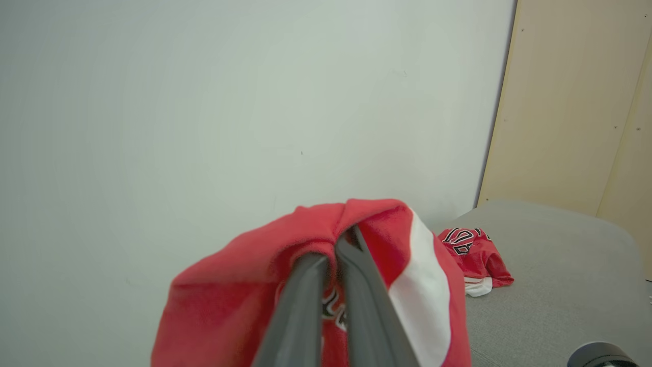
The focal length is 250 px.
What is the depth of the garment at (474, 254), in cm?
49.6
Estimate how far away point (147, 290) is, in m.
0.488
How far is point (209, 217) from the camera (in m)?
0.539
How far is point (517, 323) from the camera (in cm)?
43.2
